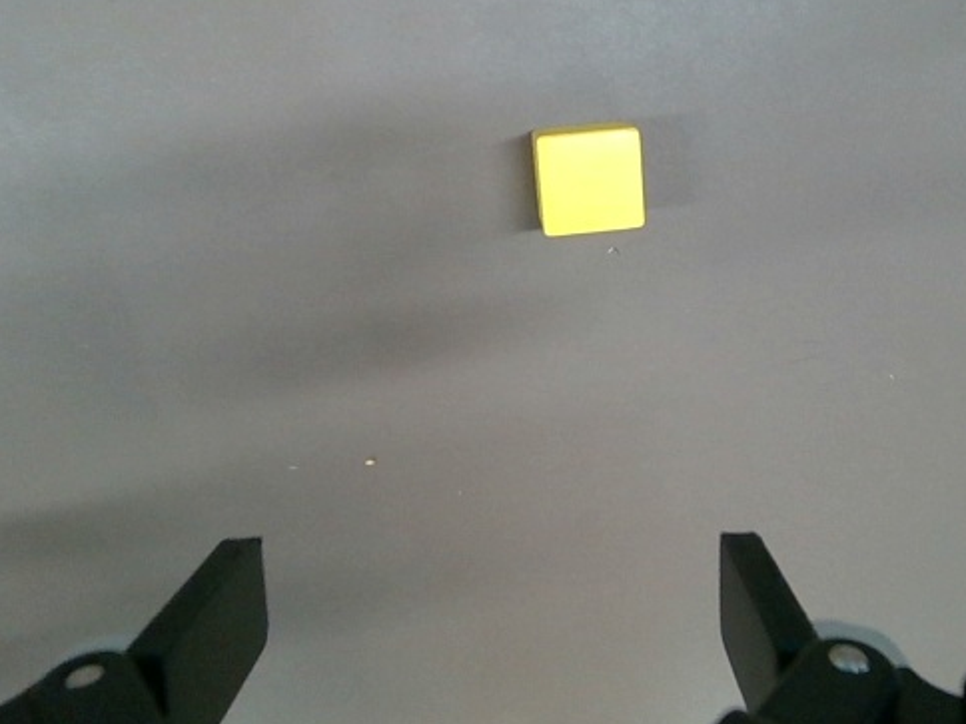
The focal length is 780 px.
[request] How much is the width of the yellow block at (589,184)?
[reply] 50 mm.
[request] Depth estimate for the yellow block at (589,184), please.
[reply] 375 mm.
